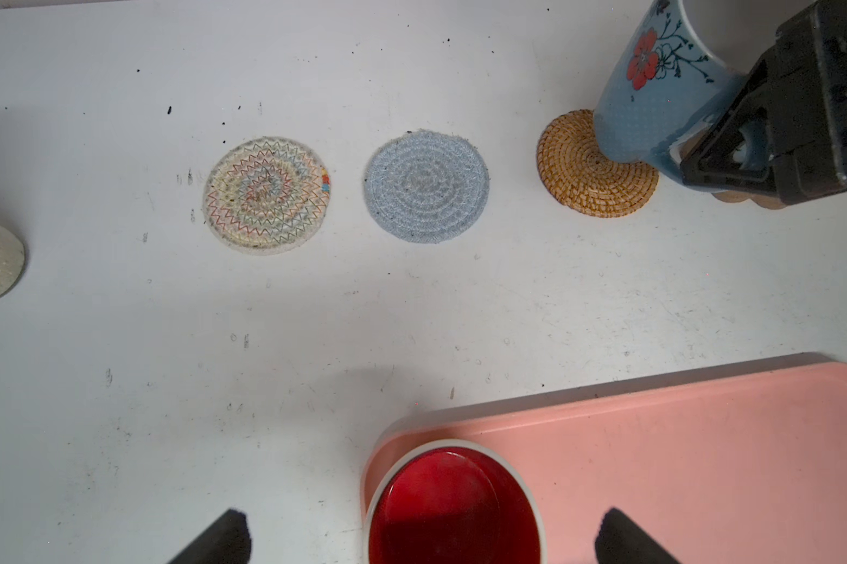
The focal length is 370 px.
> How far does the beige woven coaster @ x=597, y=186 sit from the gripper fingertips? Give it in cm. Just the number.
31
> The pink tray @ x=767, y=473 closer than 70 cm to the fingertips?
yes
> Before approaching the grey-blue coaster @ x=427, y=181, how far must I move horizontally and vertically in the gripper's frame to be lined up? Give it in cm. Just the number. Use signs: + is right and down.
[1, -4]
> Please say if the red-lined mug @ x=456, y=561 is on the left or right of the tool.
right
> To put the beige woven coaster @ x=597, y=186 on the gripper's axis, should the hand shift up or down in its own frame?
up
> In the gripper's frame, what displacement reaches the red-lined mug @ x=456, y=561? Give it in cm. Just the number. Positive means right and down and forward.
[2, 14, 8]
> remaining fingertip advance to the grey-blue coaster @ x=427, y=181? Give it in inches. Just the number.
11
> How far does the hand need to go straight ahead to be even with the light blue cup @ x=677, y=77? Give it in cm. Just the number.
19
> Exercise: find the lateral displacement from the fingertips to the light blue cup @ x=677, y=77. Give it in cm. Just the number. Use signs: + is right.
15
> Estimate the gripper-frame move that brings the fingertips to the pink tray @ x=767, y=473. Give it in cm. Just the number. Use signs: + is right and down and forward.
[24, 12, 12]
